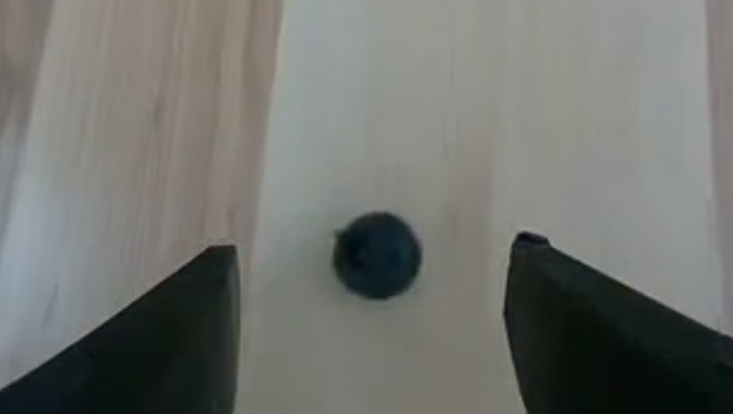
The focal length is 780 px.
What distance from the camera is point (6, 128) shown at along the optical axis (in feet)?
0.45

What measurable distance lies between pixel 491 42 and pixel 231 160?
57 mm

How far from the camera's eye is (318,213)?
14.5cm

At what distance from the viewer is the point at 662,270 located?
6.15 inches

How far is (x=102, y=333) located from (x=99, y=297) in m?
0.06

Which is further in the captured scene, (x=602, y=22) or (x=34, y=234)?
(x=602, y=22)

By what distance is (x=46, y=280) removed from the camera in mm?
134

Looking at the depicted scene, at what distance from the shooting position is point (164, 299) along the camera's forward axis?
8.5 centimetres

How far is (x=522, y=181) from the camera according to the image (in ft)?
0.50

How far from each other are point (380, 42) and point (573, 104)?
0.04 metres

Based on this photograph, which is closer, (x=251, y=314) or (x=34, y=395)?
(x=34, y=395)

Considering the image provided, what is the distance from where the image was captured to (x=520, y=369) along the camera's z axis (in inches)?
4.10

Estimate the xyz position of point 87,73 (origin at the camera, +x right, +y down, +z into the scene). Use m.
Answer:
(-0.052, -0.025, 0.140)

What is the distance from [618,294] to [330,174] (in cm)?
6.8

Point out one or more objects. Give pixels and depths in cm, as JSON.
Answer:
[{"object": "tiny dark bead", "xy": [376, 258], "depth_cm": 14.3}]

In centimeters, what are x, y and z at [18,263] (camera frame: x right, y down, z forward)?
(-6.2, 1.0, 13.4)

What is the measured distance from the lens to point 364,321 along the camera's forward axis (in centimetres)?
14.4

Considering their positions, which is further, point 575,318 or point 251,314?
point 251,314
